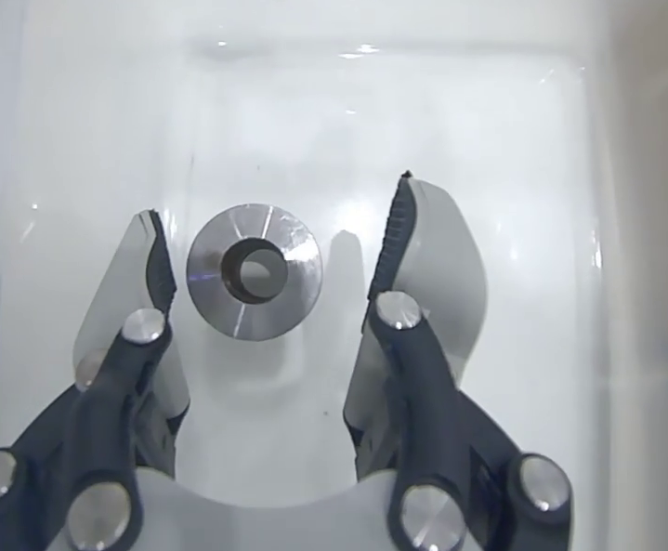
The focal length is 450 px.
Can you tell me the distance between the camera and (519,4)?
0.154 m

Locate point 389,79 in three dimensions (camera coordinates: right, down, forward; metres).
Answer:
(0.022, -0.080, 0.174)

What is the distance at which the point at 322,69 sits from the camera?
0.565 ft

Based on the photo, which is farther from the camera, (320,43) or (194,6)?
(320,43)

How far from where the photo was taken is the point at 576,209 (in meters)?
0.182

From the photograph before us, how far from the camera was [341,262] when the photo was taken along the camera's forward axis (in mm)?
175

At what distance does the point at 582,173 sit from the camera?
0.182 m

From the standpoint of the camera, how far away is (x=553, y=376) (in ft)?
0.599

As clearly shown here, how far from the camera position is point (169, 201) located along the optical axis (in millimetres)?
166

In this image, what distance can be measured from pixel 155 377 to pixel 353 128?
127 mm

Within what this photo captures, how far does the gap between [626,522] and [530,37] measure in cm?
19.1

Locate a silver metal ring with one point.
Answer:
(253, 269)

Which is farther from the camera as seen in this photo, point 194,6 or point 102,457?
point 194,6

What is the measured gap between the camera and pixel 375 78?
0.571ft

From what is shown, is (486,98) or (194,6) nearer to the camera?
(194,6)

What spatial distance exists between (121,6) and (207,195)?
0.073 metres

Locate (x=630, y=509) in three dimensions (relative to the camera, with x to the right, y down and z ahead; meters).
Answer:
(0.110, 0.087, 0.182)

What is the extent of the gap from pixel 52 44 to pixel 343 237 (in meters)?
0.115
